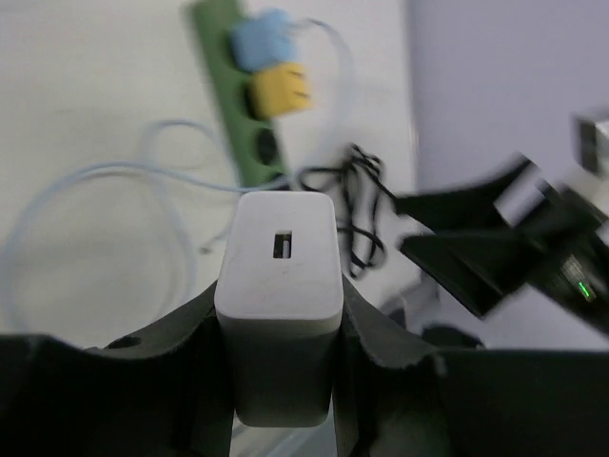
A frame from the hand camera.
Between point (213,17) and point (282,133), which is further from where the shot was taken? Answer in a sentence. In this photo, of point (282,133) and point (213,17), the more distant one is point (282,133).
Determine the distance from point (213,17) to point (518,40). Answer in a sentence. The 3D distance between point (213,17) and point (518,40) comes to 0.580m.
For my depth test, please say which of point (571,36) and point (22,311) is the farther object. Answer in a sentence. Out of point (571,36) and point (22,311), the one further from the camera is point (571,36).
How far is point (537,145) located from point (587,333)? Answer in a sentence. The direct distance between point (537,145) and point (587,333) works out to 0.350m.
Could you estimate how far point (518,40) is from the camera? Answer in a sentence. Point (518,40) has a depth from the camera of 0.647m.
